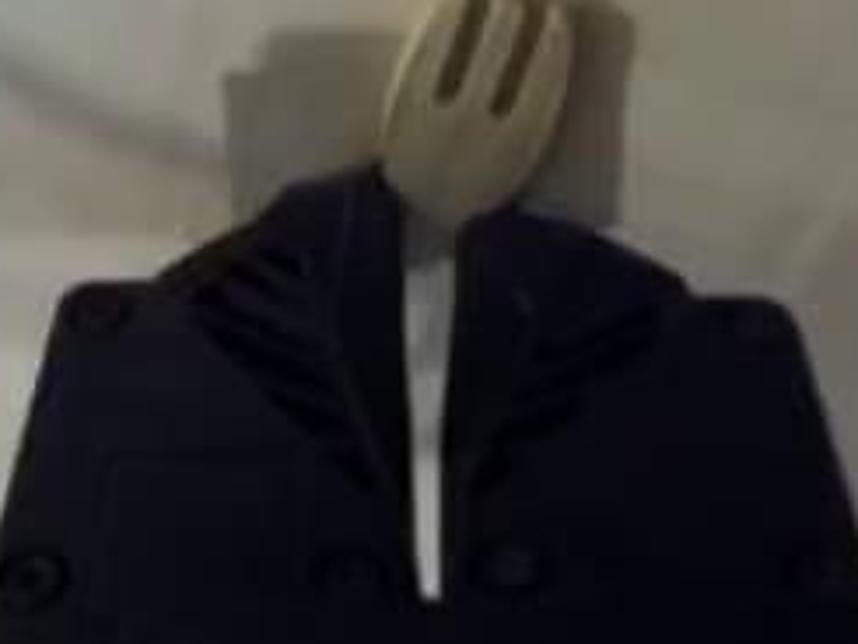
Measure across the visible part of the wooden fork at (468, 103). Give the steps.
True size ≈ 2.7 cm
Edges: (388, 82), (554, 127)
Size in pixels = sqrt((554 - 388)^2 + (127 - 82)^2) = 172 px
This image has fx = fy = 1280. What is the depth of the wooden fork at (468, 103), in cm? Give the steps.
Distance from the camera = focal length * true size / size in pixels = 1280 * 2.7 / 172 = 20.1 cm
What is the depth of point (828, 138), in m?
0.205
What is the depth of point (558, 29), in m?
0.191
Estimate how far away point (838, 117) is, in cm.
20.3
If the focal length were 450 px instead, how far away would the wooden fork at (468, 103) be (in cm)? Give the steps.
Distance from the camera = focal length * true size / size in pixels = 450 * 2.7 / 172 = 7.1 cm
